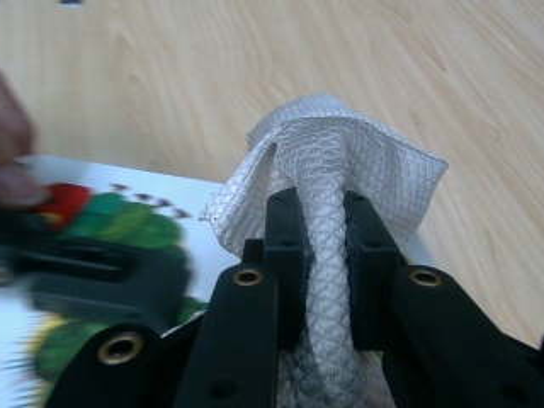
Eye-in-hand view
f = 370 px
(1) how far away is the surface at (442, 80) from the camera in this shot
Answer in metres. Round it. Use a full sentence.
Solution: The distance between the lens and the surface at (442, 80) is 0.34 m.
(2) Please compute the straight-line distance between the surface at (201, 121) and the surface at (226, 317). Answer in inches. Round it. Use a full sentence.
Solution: The segment joining the surface at (201, 121) and the surface at (226, 317) has a length of 11 in.
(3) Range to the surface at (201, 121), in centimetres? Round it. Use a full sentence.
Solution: Relative to the camera, the surface at (201, 121) sits at a depth of 31 cm.
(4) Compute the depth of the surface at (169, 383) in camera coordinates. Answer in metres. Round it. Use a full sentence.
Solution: From where the picture was taken, the surface at (169, 383) is about 0.06 m away.
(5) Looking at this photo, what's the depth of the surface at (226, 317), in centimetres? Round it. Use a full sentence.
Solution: From the lens, the surface at (226, 317) is about 6 cm away.
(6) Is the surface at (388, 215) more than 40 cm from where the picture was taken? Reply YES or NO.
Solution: NO.
